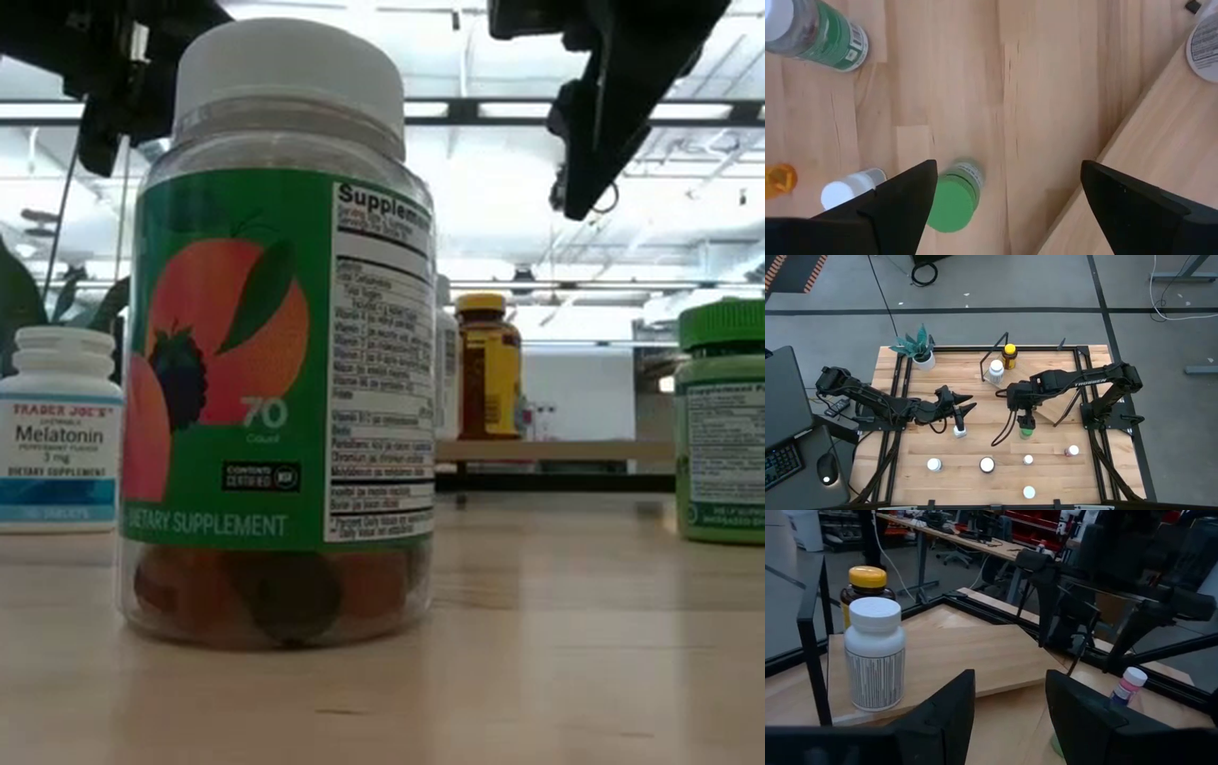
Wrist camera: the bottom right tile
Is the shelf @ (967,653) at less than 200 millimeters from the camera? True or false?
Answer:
False
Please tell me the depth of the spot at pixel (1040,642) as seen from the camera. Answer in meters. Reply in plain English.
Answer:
From the lens, the spot at pixel (1040,642) is about 0.277 meters away.
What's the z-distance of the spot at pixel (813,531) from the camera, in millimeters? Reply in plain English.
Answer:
In camera coordinates, the spot at pixel (813,531) has a depth of 2987 millimeters.
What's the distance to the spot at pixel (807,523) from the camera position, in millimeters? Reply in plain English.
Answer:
In camera coordinates, the spot at pixel (807,523) has a depth of 2922 millimeters.
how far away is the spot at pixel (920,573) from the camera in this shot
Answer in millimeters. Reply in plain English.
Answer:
The camera sees the spot at pixel (920,573) at a depth of 2670 millimeters.
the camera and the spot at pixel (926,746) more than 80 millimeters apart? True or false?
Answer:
False
